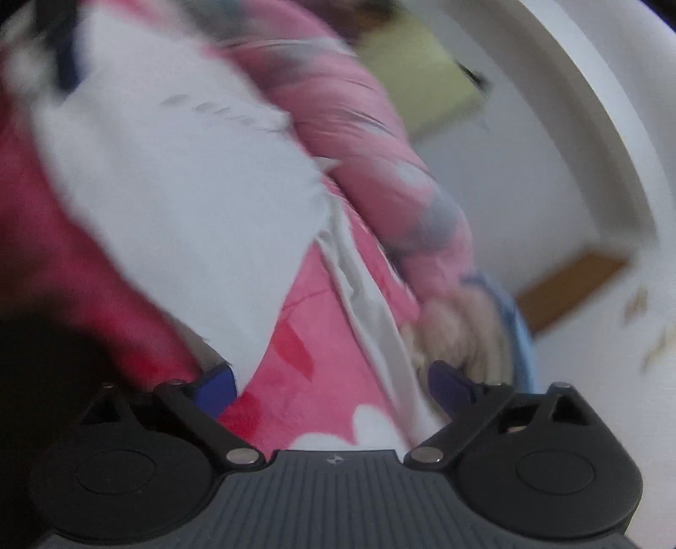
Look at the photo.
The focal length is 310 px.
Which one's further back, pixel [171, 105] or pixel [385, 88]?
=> pixel [385, 88]
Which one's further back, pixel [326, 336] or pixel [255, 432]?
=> pixel [326, 336]
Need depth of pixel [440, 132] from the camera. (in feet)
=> 7.5
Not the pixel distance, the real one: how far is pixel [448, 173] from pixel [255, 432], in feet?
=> 8.7
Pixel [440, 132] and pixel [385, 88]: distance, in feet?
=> 2.1
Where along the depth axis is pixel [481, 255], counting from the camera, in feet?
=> 8.1
